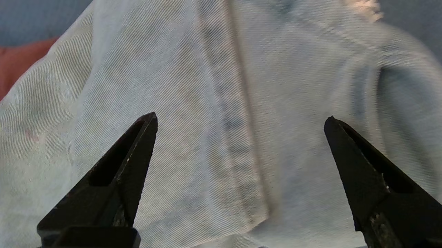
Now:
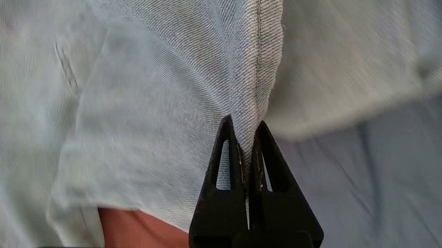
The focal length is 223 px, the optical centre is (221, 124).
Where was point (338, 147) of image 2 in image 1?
out of view
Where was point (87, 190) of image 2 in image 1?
out of view
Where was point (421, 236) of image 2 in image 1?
out of view
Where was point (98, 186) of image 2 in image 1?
out of view
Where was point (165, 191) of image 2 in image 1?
out of view
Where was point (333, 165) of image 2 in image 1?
out of view
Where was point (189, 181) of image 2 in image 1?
out of view
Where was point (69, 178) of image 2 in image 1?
out of view
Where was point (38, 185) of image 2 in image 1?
out of view
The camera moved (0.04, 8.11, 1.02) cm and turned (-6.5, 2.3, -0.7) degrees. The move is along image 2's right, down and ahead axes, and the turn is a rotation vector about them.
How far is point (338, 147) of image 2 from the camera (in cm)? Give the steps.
Match in image 1: out of view, so can't triangulate
Depth ~ 19.5 cm
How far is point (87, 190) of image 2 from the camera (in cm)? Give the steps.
Match in image 1: out of view, so can't triangulate
Depth ~ 23.1 cm
